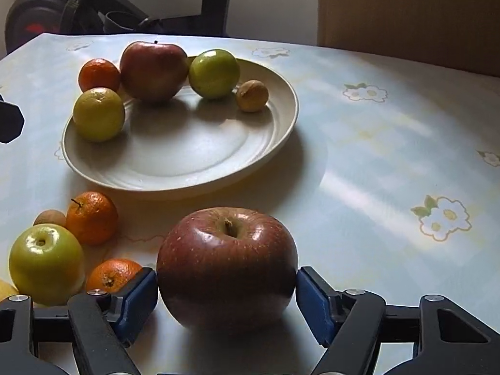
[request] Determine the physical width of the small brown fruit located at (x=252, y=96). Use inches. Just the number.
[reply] 1.1
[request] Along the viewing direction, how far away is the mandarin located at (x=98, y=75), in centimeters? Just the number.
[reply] 29.6
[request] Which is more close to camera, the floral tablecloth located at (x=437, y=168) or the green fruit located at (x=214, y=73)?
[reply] floral tablecloth
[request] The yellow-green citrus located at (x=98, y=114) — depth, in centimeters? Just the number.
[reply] 27.9
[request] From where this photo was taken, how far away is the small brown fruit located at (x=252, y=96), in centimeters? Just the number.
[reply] 29.9
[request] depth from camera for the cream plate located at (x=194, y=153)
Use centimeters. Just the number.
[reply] 28.3
